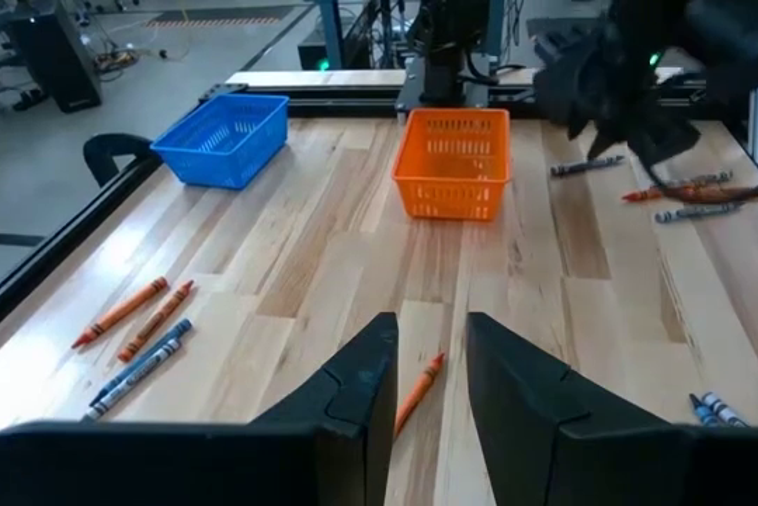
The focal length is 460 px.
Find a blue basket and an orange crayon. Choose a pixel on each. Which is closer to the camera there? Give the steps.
Blue basket: pixel (221, 159), depth ≈ 50.7 cm
Orange crayon: pixel (115, 315), depth ≈ 39.9 cm
Depths: 39.9 < 50.7
Answer: orange crayon
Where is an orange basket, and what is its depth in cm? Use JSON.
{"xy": [452, 162], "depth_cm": 55.2}
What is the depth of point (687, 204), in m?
0.46
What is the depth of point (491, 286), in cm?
40.0
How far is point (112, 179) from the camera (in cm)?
55.9
